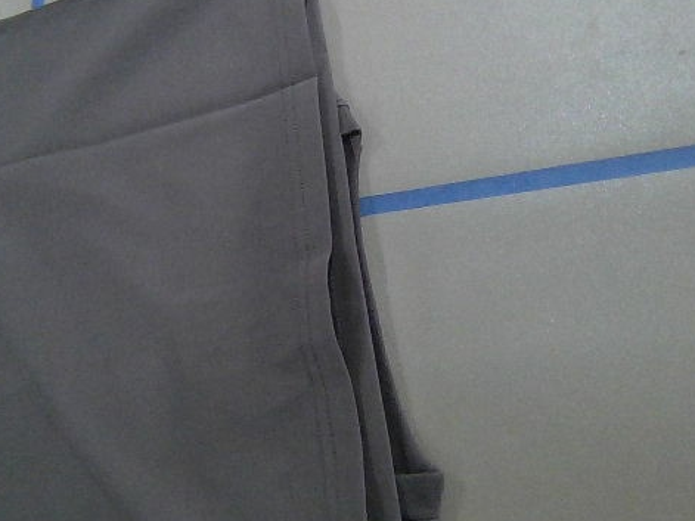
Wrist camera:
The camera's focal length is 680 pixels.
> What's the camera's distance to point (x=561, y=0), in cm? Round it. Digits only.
34
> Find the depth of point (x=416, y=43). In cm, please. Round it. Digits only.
36
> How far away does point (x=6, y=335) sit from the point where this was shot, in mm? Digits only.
358
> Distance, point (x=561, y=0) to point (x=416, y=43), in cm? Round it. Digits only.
7
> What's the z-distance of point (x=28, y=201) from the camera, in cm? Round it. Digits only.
39
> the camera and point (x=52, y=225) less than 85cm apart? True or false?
true
